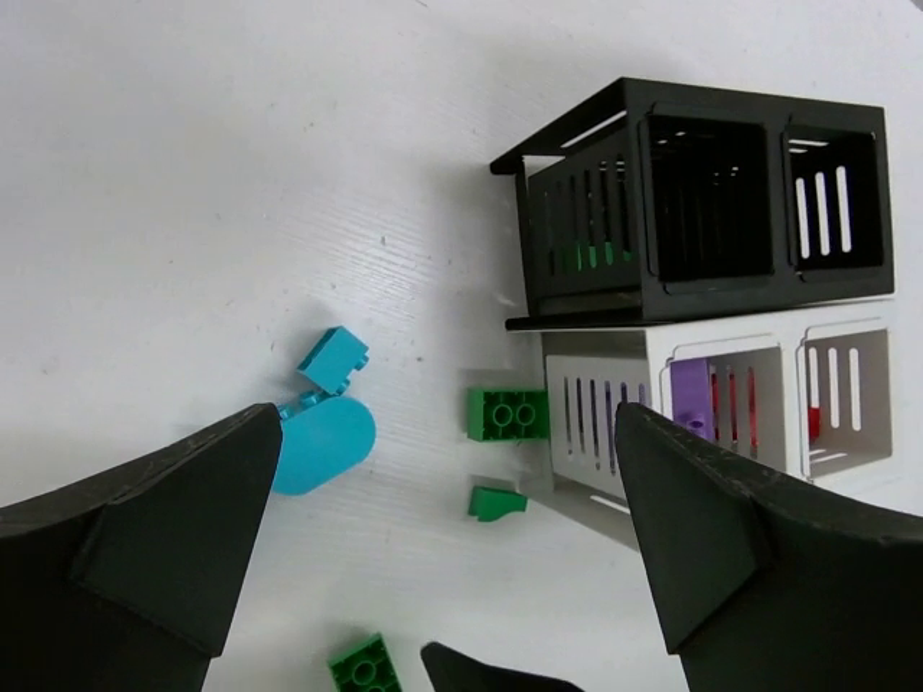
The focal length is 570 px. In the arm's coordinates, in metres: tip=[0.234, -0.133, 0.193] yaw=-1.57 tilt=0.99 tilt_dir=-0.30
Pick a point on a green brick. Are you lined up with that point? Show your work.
Green brick: at (506, 414)
Going straight down, the gripper lands at: (328, 396)
Gap right in the picture: about 0.110 m
Gap up in the picture: about -0.014 m
Picture right, in the arm's axes = (cos(yaw), sin(yaw)) = (cos(-1.57), sin(-1.57)) = (0.001, -1.000)
Picture up, in the arm's axes = (-sin(yaw), cos(yaw)) = (1.000, 0.001)
Move = gap right * picture right + gap up * picture up = 0.110 * (0.001, -1.000) + (-0.014) * (1.000, 0.001) = (-0.014, -0.110) m
New position = tip + move = (0.234, -0.133) + (-0.014, -0.110) = (0.220, -0.243) m
Length of the move = sqrt((-0.014)^2 + (-0.110)^2) = 0.111 m
Lined up (within 0.02 m)? 0.111 >= 0.02, so no
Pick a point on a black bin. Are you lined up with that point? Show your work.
Black bin: at (692, 203)
Going straight down, the gripper lands at: (328, 396)
Gap right in the picture: about 0.199 m
Gap up in the picture: about 0.109 m
Picture right, in the arm's axes = (cos(yaw), sin(yaw)) = (cos(-1.57), sin(-1.57)) = (0.001, -1.000)
Picture up, in the arm's axes = (-sin(yaw), cos(yaw)) = (1.000, 0.001)
Move = gap right * picture right + gap up * picture up = 0.199 * (0.001, -1.000) + 0.109 * (1.000, 0.001) = (0.109, -0.199) m
New position = tip + move = (0.234, -0.133) + (0.109, -0.199) = (0.343, -0.332) m
Length of the move = sqrt(0.109^2 + (-0.199)^2) = 0.227 m
Lined up (within 0.02 m)? 0.227 >= 0.02, so no
